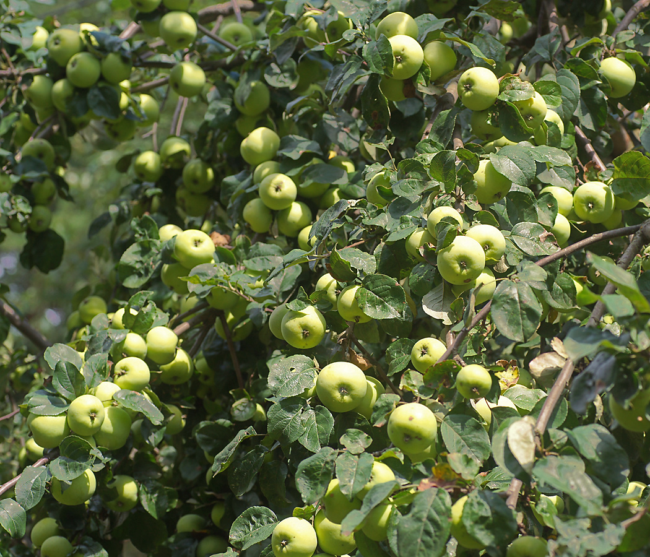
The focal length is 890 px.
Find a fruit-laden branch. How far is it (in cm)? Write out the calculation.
Position in the image: (541, 264)
Edges: (438, 360), (642, 225)
Span in the image = √((642 - 438)² + (360 - 225)²) = 245 px
Actual span ≈ 32.3 cm
Distance = focal length × actual span / span in the image = 890 × 32.3 / 245 = 117.3 cm
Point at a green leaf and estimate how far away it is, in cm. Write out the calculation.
Position in the image: (570, 481)
Edges: (540, 458), (602, 505)
Span in the image = √((602 - 540)² + (505 - 458)²) = 78 px
Actual span ≈ 8.3 cm
Distance = focal length × actual span / span in the image = 890 × 8.3 / 78 = 94.7 cm
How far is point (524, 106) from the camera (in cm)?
133.7
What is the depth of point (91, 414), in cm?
130.5
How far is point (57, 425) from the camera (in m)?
1.32
